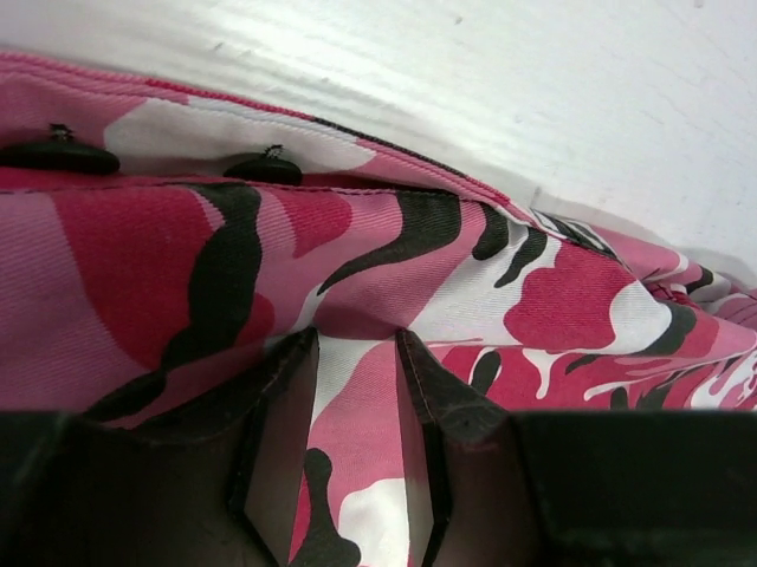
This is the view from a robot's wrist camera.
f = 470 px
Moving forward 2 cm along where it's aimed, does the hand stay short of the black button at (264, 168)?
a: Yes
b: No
b: No
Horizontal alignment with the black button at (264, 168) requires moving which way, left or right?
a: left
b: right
a: left
